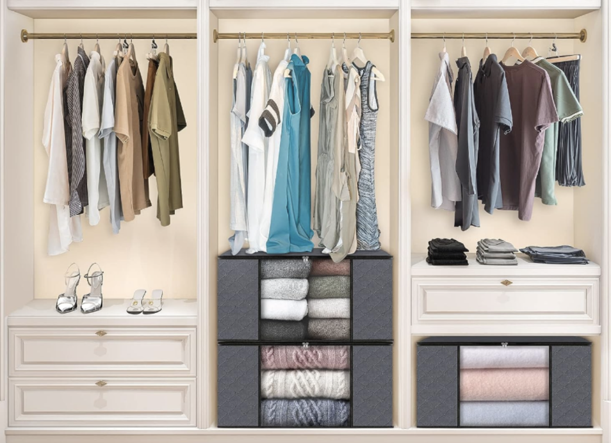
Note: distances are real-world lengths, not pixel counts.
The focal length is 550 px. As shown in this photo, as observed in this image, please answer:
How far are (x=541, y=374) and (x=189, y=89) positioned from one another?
244cm

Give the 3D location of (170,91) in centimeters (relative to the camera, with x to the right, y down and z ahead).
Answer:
(-70, -67, 283)

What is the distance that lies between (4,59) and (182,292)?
4.99 feet

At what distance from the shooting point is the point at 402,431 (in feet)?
9.05

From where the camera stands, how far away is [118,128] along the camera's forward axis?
2.75 meters

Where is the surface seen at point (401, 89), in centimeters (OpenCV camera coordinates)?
(48, -65, 270)

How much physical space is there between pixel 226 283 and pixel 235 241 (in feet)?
0.75

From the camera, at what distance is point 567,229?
3.15m

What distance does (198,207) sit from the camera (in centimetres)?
270

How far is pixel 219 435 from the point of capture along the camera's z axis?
9.04 feet

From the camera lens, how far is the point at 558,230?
316cm

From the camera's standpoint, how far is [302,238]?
9.25ft

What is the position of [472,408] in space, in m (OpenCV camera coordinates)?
(0.85, 0.94, 2.76)

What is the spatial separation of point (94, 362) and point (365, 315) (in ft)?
4.51

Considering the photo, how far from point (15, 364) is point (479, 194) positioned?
2540mm

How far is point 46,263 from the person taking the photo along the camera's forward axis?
3150mm

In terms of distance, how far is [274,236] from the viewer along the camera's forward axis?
9.12ft

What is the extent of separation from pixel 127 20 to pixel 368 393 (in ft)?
7.98
